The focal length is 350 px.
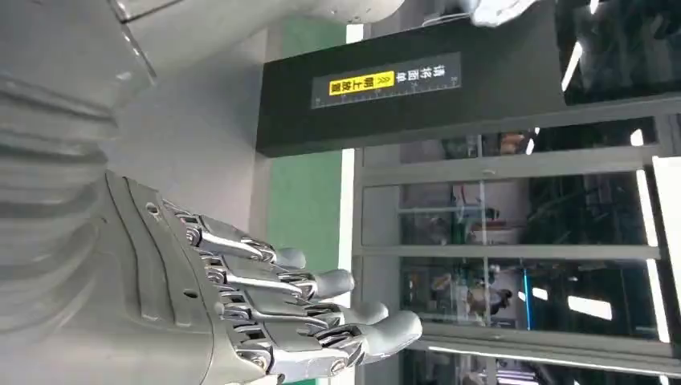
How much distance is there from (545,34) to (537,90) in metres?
0.072

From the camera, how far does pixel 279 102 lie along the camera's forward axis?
0.520 metres

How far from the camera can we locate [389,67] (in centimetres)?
46.4

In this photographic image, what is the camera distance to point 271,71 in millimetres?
538

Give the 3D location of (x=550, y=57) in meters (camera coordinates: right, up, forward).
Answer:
(0.240, 0.159, 0.394)

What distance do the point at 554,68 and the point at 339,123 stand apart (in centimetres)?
26.2

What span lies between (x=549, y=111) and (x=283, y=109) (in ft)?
1.127

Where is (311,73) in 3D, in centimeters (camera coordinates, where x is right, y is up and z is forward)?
(-4.2, 17.9, 50.8)

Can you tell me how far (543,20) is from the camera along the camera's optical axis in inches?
15.96

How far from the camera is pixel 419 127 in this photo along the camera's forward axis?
16.97 inches

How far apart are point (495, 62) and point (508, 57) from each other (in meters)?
0.015

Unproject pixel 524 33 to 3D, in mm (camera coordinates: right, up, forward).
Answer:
(219, 194, 411)

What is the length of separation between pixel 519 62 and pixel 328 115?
0.244 m

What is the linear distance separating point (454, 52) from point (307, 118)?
0.694ft

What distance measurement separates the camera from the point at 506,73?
16.06 inches

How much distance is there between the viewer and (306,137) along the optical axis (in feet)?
1.602

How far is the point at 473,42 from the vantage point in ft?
1.412

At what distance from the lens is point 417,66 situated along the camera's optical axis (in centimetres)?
45.1
